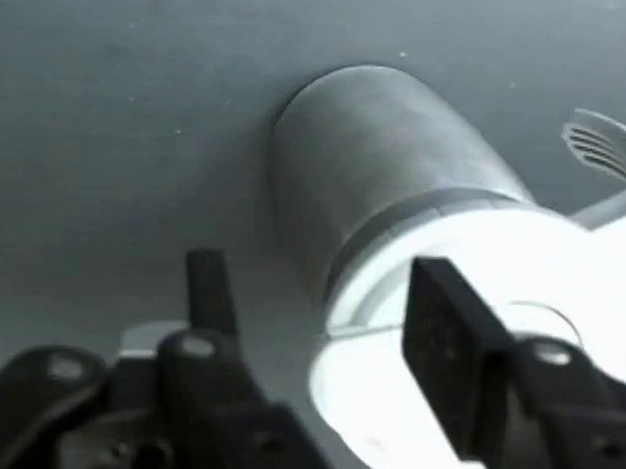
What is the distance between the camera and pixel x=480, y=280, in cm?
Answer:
Close to 23.9 centimetres.
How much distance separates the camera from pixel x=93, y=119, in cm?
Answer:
The depth is 45.0 centimetres.
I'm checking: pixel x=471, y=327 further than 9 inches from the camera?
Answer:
Nope
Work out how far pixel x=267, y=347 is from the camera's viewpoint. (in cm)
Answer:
About 50.4 centimetres from the camera.
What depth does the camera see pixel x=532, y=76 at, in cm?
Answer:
It's 46.6 centimetres away.
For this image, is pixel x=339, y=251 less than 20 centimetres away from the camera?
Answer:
Nope
